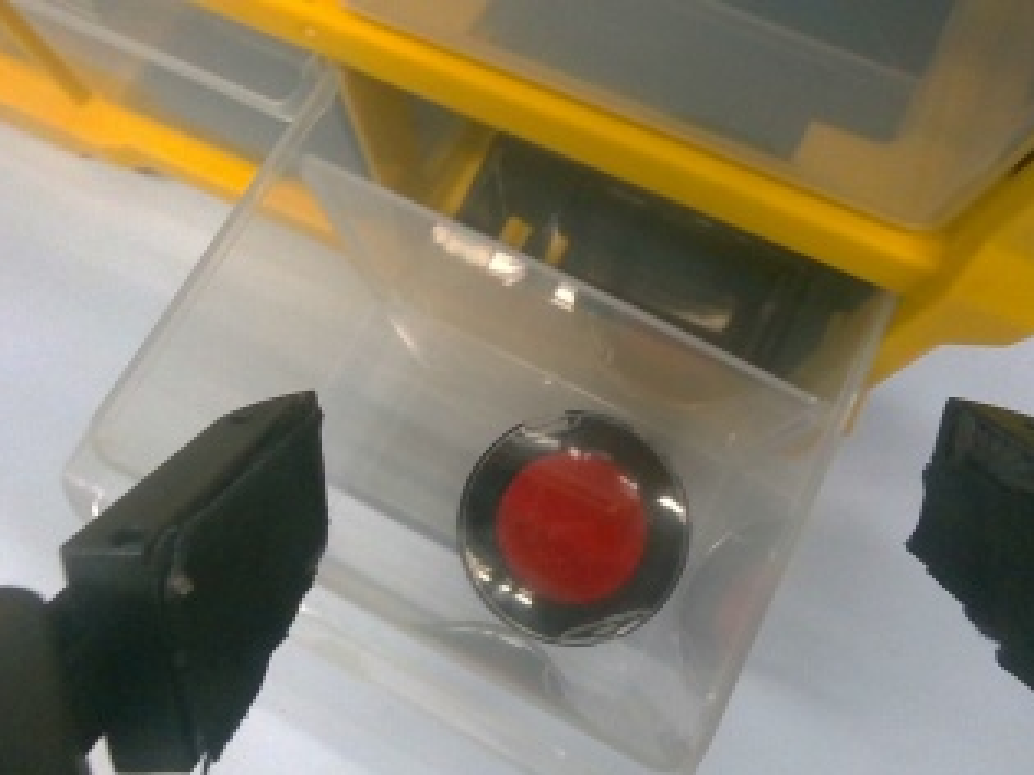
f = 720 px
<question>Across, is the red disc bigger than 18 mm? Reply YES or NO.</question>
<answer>YES.</answer>
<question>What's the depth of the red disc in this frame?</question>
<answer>I'd say 190 mm.</answer>
